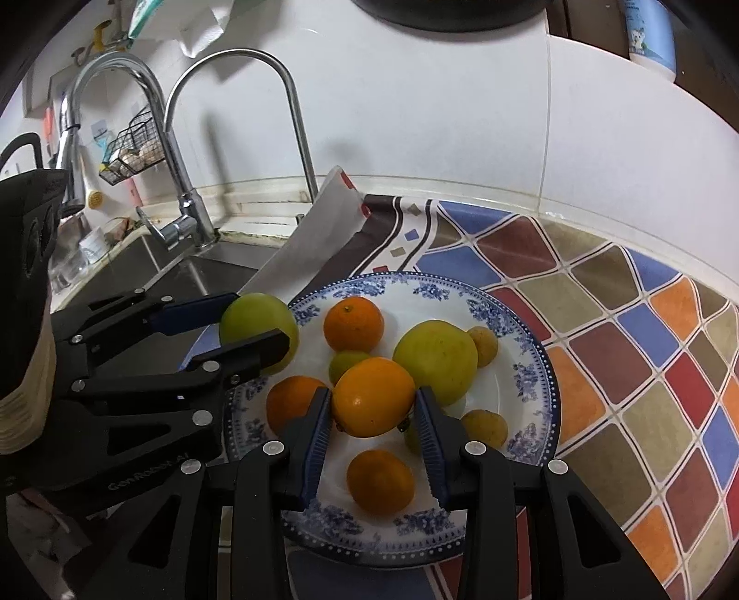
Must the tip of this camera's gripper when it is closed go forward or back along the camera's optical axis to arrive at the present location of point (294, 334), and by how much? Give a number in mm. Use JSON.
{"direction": "forward", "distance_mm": 34}

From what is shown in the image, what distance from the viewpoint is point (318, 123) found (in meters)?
0.299

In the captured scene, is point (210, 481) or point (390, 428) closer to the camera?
point (210, 481)

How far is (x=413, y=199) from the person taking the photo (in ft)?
0.965

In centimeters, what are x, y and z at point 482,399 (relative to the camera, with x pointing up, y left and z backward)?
(-5.2, -6.9, -16.5)

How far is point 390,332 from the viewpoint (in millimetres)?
215

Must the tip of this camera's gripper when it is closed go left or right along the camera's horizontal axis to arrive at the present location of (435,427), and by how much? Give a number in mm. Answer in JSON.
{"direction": "right", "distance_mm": 19}

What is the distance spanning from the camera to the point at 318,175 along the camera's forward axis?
36.0cm

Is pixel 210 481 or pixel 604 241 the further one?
pixel 604 241

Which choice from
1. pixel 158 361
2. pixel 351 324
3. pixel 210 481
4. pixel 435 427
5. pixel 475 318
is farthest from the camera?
pixel 158 361

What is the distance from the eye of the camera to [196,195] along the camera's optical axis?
372mm

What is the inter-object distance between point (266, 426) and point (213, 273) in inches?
11.59

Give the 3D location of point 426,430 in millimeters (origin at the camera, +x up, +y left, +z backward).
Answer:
(-40, -19, -93)

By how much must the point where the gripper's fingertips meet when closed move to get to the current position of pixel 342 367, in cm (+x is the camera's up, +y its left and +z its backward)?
(0.7, 2.0, -3.9)

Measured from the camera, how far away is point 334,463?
0.484ft

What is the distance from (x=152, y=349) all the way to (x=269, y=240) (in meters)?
0.224

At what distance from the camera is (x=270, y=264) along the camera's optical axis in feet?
0.798

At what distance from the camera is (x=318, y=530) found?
11.2 centimetres

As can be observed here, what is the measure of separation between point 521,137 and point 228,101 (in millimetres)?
422

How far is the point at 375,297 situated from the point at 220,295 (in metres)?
0.127

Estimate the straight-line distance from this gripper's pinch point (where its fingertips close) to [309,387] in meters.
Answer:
0.040

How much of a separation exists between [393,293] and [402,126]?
0.639 feet

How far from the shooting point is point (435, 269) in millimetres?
270

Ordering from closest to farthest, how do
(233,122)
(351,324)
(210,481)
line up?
(210,481) < (351,324) < (233,122)

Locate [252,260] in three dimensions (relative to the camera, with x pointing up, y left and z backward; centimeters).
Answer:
(8.0, 16.8, -36.6)

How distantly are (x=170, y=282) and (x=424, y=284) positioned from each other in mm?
394
